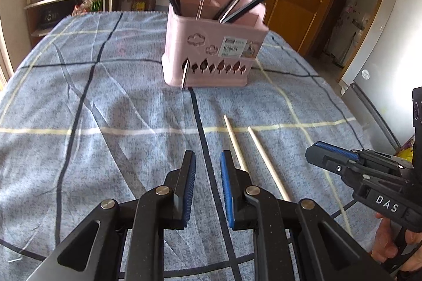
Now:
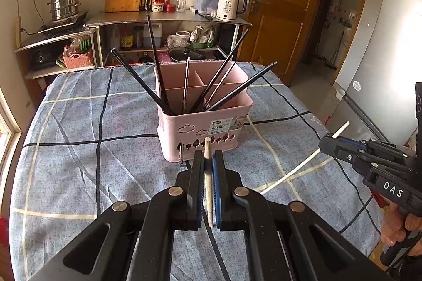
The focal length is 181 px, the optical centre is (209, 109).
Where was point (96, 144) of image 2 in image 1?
[92, 64]
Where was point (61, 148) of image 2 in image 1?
[54, 68]
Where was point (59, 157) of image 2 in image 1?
[49, 74]
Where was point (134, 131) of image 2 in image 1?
[136, 56]
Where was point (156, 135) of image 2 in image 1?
[159, 62]
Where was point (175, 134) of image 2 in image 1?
[183, 44]
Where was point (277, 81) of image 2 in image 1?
[288, 46]
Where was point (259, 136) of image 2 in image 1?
[270, 81]
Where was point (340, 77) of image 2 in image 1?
[347, 74]
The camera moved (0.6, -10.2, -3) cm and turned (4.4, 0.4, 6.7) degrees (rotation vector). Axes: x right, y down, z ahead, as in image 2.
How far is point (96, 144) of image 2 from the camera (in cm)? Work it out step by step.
Match in image 1: (92, 64)
Lens distortion: too large to triangulate
Depth by eye ≈ 29.5 cm
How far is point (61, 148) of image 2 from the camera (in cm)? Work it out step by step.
Match in image 1: (54, 68)
Lens distortion: too large to triangulate
Depth by eye ≈ 26.4 cm
